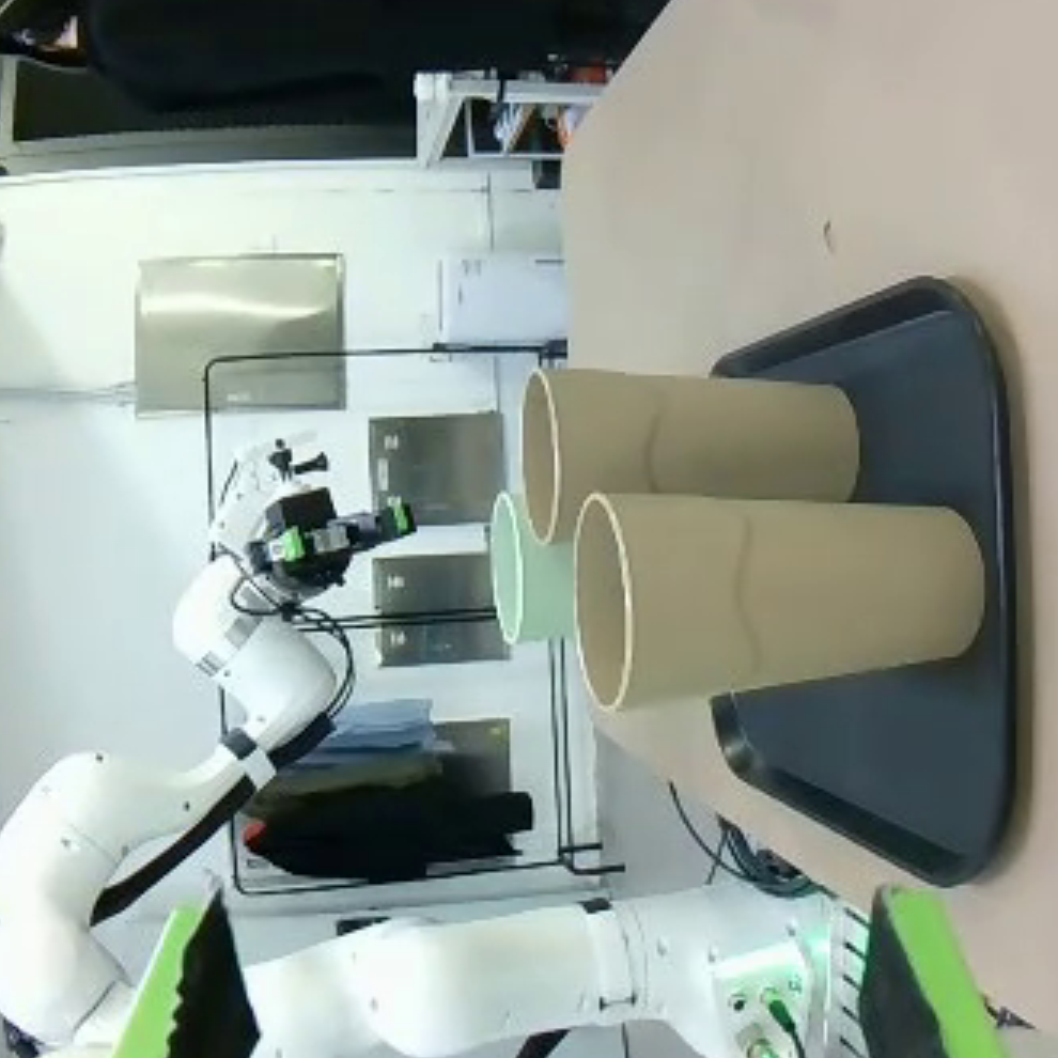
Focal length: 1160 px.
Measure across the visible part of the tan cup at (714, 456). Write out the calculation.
Physical size: about 16.8 cm
Edges: (524, 456), (857, 456)
Size in the image = 857 - 524 = 333 px
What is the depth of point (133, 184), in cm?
409.6
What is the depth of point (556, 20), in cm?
224.3
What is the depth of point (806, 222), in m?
0.601
